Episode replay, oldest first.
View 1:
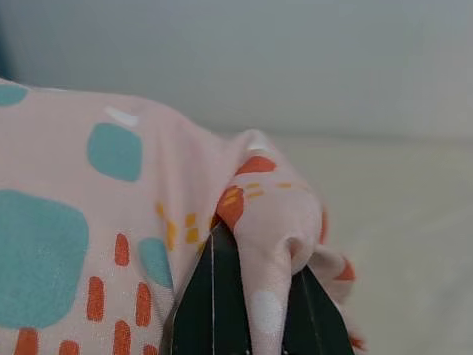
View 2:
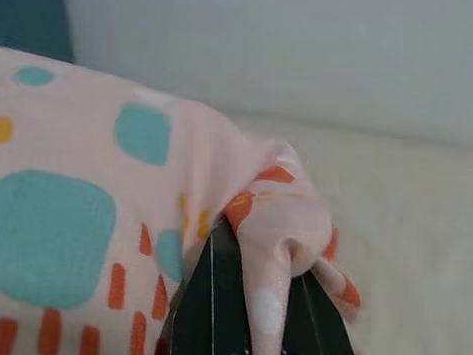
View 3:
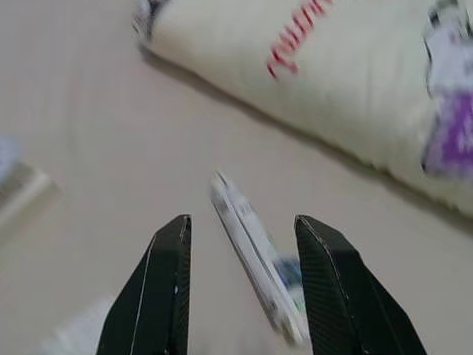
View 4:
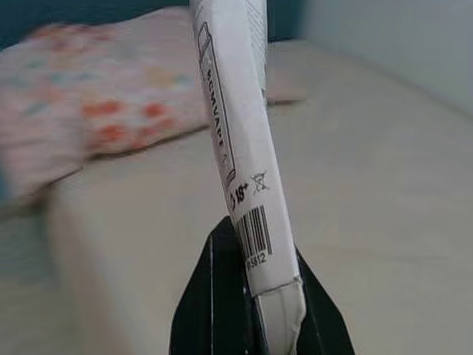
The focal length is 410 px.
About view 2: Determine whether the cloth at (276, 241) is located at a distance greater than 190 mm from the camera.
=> No
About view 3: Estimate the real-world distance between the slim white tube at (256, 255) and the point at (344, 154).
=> Approx. 160 mm
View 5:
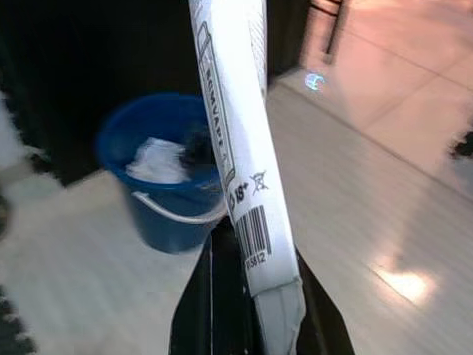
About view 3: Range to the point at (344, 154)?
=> Approx. 407 mm
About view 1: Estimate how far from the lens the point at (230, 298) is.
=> Approx. 72 mm
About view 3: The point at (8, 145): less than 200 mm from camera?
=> No
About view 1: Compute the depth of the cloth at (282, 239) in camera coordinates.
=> Approx. 78 mm
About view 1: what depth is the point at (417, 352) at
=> Approx. 484 mm
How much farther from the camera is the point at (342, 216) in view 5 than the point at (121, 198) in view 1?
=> 928 mm
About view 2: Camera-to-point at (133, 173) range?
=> Approx. 93 mm
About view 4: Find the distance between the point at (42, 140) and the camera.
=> Approx. 628 mm
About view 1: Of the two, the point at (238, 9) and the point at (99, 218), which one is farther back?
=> The point at (238, 9)
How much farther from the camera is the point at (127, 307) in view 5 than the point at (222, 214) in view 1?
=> 753 mm
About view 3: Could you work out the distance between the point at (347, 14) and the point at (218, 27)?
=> Approx. 127 mm
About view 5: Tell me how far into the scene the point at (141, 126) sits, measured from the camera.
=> Approx. 897 mm
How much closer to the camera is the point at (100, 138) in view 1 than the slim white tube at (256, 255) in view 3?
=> 196 mm
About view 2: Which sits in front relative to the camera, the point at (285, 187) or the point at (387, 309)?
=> The point at (285, 187)
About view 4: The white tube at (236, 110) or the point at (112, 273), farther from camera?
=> The point at (112, 273)
